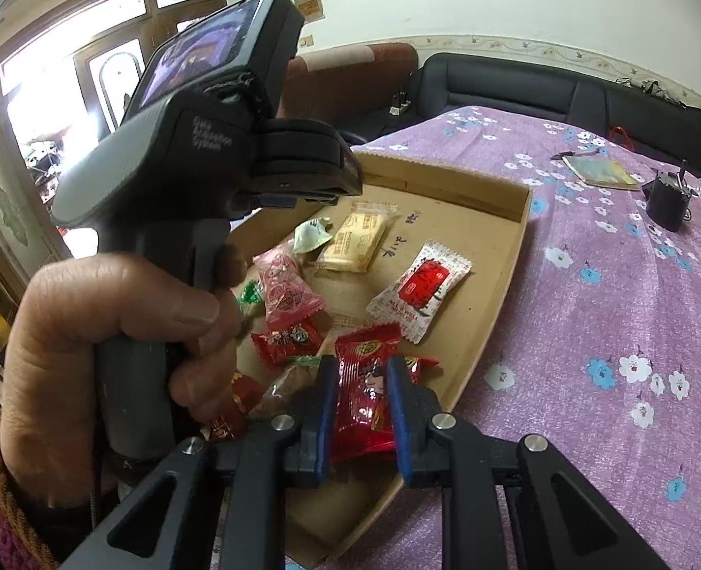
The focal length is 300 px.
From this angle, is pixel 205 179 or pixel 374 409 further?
pixel 374 409

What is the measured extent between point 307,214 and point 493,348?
0.714 feet

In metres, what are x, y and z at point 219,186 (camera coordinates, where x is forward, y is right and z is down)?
(0.068, -0.033, -0.025)

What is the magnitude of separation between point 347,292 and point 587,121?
1.343m

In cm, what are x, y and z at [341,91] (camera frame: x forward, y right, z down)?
(120.5, -5.2, -90.3)

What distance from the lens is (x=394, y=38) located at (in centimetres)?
143.8

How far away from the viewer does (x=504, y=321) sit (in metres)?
0.176

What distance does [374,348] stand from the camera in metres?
0.143

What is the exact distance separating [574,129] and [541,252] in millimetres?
438

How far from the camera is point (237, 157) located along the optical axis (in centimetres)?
7.0

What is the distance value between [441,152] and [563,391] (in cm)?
34.3

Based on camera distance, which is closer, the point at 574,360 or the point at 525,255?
the point at 574,360

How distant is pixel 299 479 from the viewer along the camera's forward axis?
65mm

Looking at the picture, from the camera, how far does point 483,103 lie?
114.9cm

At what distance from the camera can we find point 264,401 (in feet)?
0.442

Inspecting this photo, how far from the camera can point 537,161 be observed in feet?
1.128

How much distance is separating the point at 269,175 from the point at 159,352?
6.4cm

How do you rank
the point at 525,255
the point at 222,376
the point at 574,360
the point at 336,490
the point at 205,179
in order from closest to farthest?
the point at 205,179 < the point at 222,376 < the point at 336,490 < the point at 574,360 < the point at 525,255

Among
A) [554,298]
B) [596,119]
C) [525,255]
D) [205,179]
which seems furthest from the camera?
[596,119]

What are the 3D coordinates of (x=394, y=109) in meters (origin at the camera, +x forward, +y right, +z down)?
(1.345, 0.215, -0.893)

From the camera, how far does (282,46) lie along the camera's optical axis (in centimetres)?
8.3

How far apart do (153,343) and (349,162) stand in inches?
3.68
